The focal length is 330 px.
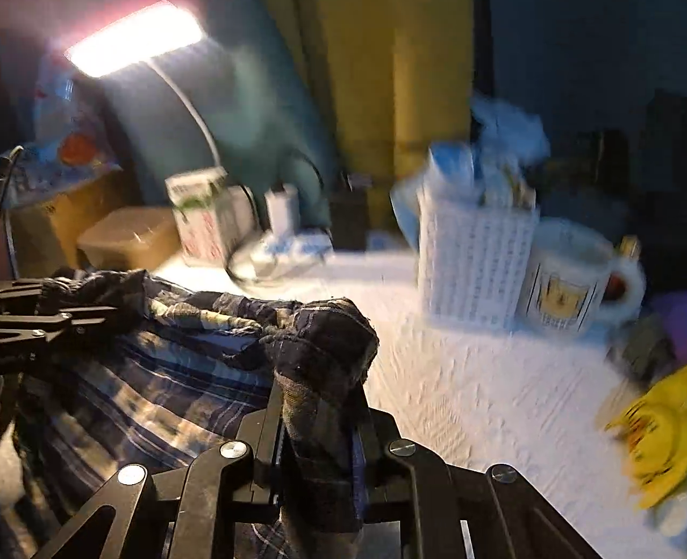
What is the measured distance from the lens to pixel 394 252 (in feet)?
1.168

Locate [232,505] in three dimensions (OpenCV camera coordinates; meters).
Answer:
(-0.024, 0.050, 0.057)

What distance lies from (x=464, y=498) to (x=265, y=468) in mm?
47

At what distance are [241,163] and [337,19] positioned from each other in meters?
0.206

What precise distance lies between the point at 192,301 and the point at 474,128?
0.304m

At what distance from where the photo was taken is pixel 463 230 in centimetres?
23.9

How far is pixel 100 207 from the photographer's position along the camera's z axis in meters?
0.428

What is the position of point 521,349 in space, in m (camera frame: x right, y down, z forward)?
(0.160, 0.059, 0.258)

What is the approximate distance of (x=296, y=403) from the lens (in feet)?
0.279

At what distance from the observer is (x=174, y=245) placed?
0.431 meters

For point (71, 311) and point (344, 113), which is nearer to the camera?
point (71, 311)

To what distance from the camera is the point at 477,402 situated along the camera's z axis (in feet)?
0.722

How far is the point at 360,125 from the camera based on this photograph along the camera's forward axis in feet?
1.016

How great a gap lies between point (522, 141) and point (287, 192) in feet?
0.879

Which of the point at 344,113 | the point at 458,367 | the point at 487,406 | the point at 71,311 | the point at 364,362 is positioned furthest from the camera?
the point at 344,113

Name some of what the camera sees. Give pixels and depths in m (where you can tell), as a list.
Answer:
- pants (148, 380)
- bear mug (572, 283): 0.232 m
- yellow pouch (674, 418)
- basket (476, 256): 0.248 m

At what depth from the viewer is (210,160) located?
15.19 inches

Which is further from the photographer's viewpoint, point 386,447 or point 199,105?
point 199,105
